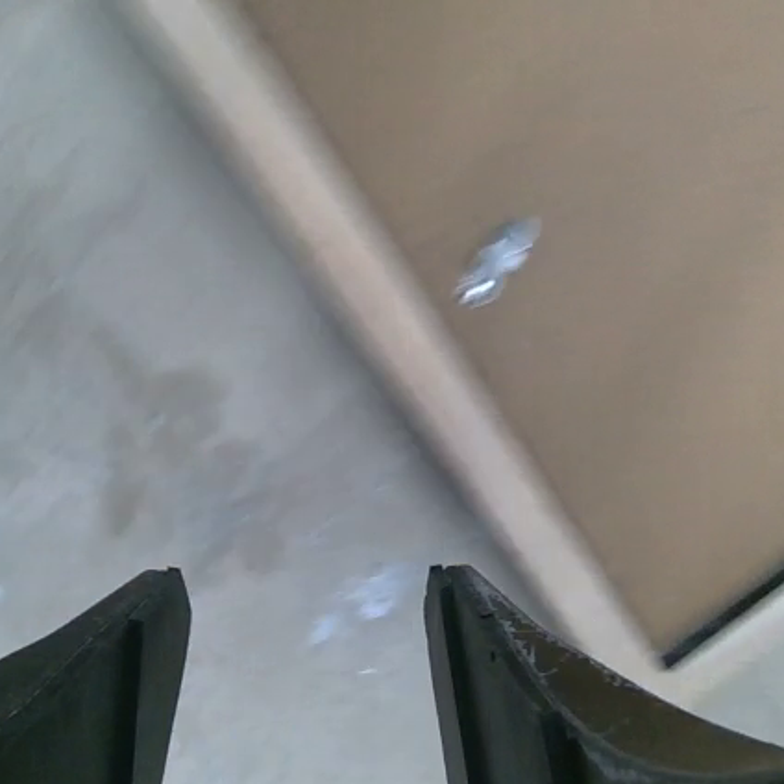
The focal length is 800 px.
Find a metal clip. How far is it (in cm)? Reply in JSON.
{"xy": [500, 257], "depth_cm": 19.7}
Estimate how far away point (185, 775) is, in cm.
22.1
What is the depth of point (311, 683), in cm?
22.0
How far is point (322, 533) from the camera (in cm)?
20.9
